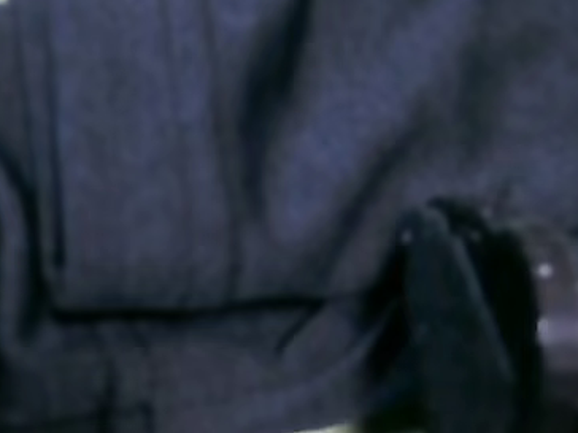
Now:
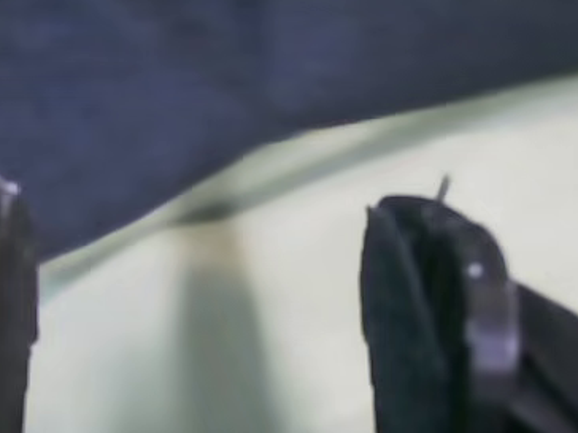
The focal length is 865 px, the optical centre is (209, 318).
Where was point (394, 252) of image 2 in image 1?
on the gripper
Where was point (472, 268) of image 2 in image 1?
on the gripper
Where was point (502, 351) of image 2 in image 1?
on the gripper
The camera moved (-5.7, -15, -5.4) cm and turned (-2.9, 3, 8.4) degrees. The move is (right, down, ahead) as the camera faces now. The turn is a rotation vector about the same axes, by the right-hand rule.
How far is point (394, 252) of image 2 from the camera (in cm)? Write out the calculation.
Same point in image 1: it moves with the camera, so can't triangulate
Depth by eye ≈ 9.3 cm
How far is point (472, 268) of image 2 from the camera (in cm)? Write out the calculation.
Same point in image 1: it moves with the camera, so can't triangulate
Depth by eye ≈ 7.9 cm
